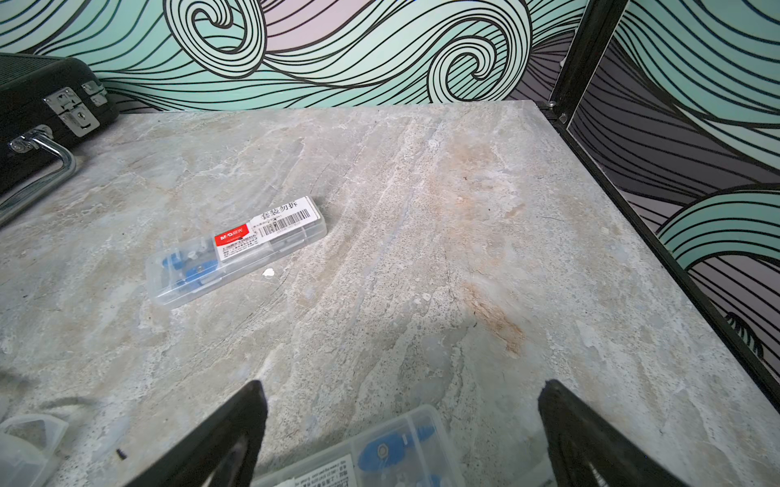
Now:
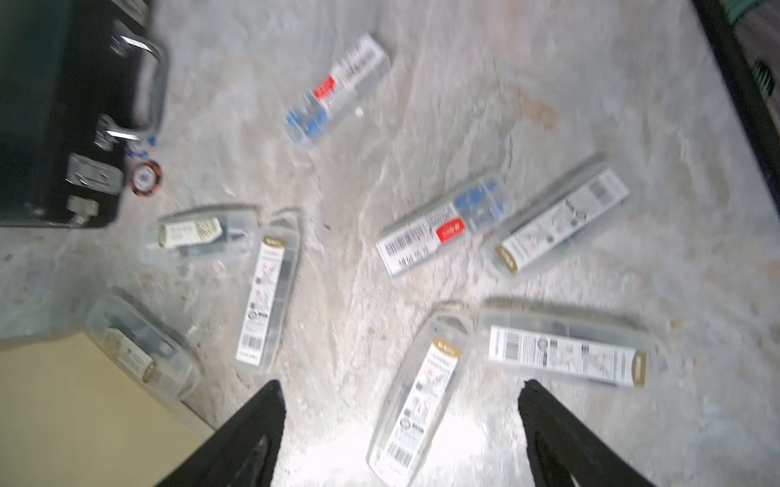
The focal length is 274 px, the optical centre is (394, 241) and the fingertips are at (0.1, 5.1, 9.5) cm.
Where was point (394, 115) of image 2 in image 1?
[312, 286]
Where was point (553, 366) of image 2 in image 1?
out of view
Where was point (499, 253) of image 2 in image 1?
out of view
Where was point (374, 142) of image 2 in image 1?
[272, 317]
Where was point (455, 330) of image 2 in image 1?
out of view
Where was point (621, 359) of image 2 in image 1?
out of view
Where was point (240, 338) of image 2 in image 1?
out of view
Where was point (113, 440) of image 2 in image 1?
out of view
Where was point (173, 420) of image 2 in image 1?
out of view
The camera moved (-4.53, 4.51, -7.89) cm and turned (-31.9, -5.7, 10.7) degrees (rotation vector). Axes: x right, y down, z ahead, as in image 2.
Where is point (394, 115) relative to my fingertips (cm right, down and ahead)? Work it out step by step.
In image 1: (312, 286)
Lens distortion: small
Corrected for the turn = (312, 286) rotated by (31.9, 5.7, -10.7) degrees = (333, 142)
Parallax in x = 333 − 394 = -61 px
Pixels from centre = 333 − 394 = -61 px
Depth = (focal length × move right − pixels from centre × move ahead) / parallax = (274 × (-4.53) − (-61) × (-7.89)) / (-61) = (-1241.22 − 481.29) / (-61) = -1722.51 / (-61) = 28.2 cm
Right of the camera ≈ 0.0 cm
Down from the camera ≈ -12.1 cm
From the fingertips = (right, down, depth) − fingertips = (0.0, -12.1, 28.2) − (0.1, 5.1, 9.5) = (-0.1, -17.2, 18.7) cm
Would the fingertips close on that exact spot? no
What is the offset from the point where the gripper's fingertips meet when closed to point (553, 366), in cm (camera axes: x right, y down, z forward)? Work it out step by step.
In image 1: out of view, so can't triangulate
Depth by eye ≈ 21.2 cm
Right of the camera ≈ 12.3 cm
Down from the camera ≈ 9.1 cm
From the fingertips = (right, down, depth) − fingertips = (12.3, 9.1, 21.2) − (0.1, 5.1, 9.5) = (12.2, 4.0, 11.7) cm
Would the fingertips close on that exact spot? no
